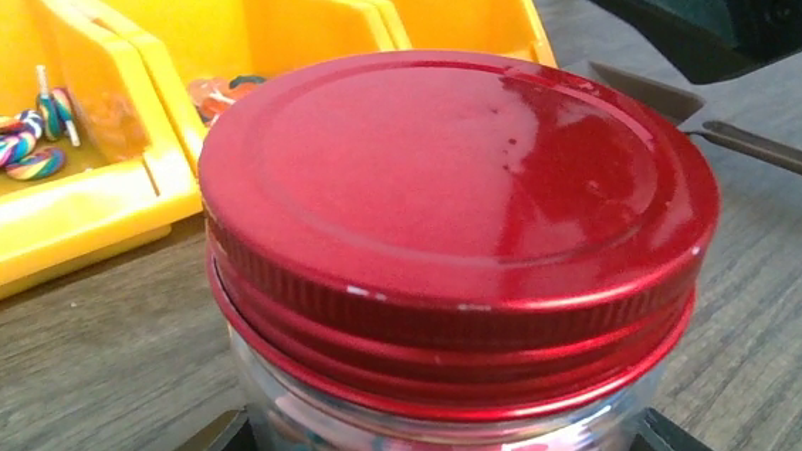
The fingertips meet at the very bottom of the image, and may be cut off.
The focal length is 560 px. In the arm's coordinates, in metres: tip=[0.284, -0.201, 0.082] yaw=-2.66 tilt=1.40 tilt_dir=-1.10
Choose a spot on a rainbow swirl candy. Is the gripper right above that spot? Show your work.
Rainbow swirl candy: pixel (48, 160)
Where the gripper would land: (437, 442)
Gap right in the picture ≈ -0.191 m
Gap up in the picture ≈ 0.192 m
Picture right, in the arm's axes = (cos(yaw), sin(yaw)) = (cos(-2.66), sin(-2.66)) = (-0.886, -0.463)
Picture up, in the arm's axes = (-sin(yaw), cos(yaw)) = (0.463, -0.886)
Move = gap right × picture right + gap up × picture up = -0.191 × (-0.886, -0.463) + 0.192 × (0.463, -0.886) = (0.258, -0.082) m
Goal = tip + move = (0.284, -0.201) + (0.258, -0.082) = (0.542, -0.283) m
Length of the move = √(0.258² + (-0.082)²) = 0.271 m
Lined up (within 0.02 m)? 0.271 ≥ 0.02, so no
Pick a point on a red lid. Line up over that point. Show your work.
Red lid: pixel (454, 236)
Where the gripper would land: (437, 442)
Gap right in the picture ≈ -0.003 m
Gap up in the picture ≈ -0.016 m (measured in the arm's xy plane; from this camera angle, the point appears above the landing spot)
Picture right, in the arm's axes = (cos(yaw), sin(yaw)) = (cos(-2.66), sin(-2.66)) = (-0.886, -0.463)
Picture up, in the arm's axes = (-sin(yaw), cos(yaw)) = (0.463, -0.886)
Move = gap right × picture right + gap up × picture up = -0.003 × (-0.886, -0.463) + (-0.016) × (0.463, -0.886) = (-0.005, 0.016) m
Goal = tip + move = (0.284, -0.201) + (-0.005, 0.016) = (0.279, -0.185) m
Length of the move = √((-0.005)² + 0.016²) = 0.017 m
Already lined up (within 0.02 m)? 0.017 < 0.02, so yes
